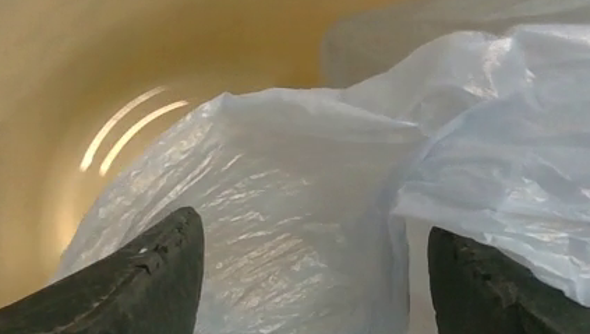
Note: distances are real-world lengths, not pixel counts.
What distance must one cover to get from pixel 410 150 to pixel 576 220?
0.154 ft

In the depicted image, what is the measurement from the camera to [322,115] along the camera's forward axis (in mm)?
163

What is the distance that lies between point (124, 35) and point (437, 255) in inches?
6.33

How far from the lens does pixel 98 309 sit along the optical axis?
0.09m

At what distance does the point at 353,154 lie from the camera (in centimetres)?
16.7

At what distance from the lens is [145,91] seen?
28.1 cm

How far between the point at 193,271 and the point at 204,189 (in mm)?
38

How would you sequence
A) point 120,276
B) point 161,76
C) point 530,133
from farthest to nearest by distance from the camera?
1. point 161,76
2. point 530,133
3. point 120,276

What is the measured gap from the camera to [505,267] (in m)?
0.10

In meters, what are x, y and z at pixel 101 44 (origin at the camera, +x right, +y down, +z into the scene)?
(-0.073, -0.047, 0.232)

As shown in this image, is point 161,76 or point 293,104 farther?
point 161,76

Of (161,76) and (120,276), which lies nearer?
(120,276)

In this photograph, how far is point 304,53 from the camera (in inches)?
11.05

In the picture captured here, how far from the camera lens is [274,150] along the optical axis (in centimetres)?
16.9

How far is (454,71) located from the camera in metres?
0.16

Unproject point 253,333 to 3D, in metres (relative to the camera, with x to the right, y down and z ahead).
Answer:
(-0.011, 0.046, 0.170)

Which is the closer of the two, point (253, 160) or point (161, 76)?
point (253, 160)

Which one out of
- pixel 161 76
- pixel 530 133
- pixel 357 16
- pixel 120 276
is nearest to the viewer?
pixel 120 276

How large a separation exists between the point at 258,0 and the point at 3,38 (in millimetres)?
114

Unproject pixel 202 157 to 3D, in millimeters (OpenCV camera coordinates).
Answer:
(-25, -3, 169)

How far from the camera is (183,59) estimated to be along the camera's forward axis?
27.5 centimetres

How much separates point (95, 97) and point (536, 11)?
17.9 centimetres
